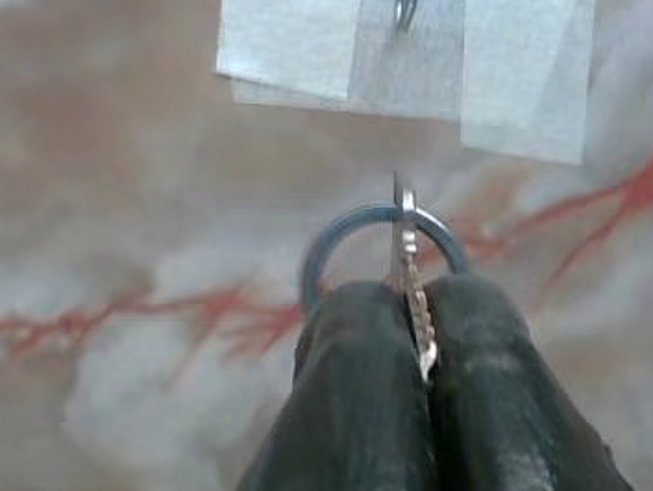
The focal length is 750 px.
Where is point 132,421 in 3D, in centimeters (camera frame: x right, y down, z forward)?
(-5.8, 5.2, 22.3)

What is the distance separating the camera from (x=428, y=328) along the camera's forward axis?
84mm

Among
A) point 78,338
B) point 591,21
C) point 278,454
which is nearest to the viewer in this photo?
point 278,454

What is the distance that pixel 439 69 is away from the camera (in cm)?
19.2

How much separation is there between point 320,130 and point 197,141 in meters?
0.032

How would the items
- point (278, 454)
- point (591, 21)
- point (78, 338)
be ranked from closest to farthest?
1. point (278, 454)
2. point (591, 21)
3. point (78, 338)

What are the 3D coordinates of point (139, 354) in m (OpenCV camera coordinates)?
(-0.054, 0.032, 0.219)

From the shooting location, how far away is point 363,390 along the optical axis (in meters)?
0.067

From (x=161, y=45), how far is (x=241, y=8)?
0.022 metres

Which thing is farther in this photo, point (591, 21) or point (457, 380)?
point (591, 21)

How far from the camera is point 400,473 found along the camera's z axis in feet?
0.196

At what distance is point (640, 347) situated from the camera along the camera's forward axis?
0.223 meters

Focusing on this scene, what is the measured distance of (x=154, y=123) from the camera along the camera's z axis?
19.5 cm

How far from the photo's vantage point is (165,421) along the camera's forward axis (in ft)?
0.732

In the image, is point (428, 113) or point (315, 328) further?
point (428, 113)

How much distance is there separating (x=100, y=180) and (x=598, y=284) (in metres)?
0.143

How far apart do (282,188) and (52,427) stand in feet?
0.325

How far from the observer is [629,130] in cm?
20.0

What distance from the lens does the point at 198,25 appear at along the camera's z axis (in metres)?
0.187

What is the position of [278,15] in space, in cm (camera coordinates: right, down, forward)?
(-1.2, -5.7, 18.6)

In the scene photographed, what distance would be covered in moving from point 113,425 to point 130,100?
9.6 centimetres

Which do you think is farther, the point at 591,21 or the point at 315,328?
the point at 591,21

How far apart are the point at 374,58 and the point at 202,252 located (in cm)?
7.0
